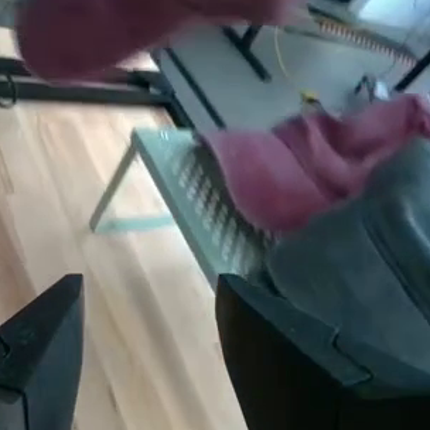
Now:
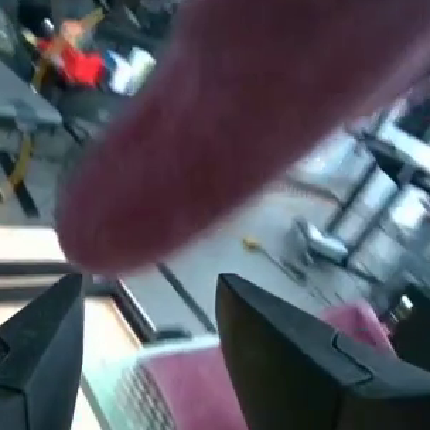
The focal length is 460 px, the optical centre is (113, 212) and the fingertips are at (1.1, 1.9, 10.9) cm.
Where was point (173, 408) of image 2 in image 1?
[227, 170]
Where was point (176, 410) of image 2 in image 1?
[230, 176]
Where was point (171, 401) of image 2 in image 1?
[226, 164]
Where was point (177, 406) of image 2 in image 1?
[231, 169]
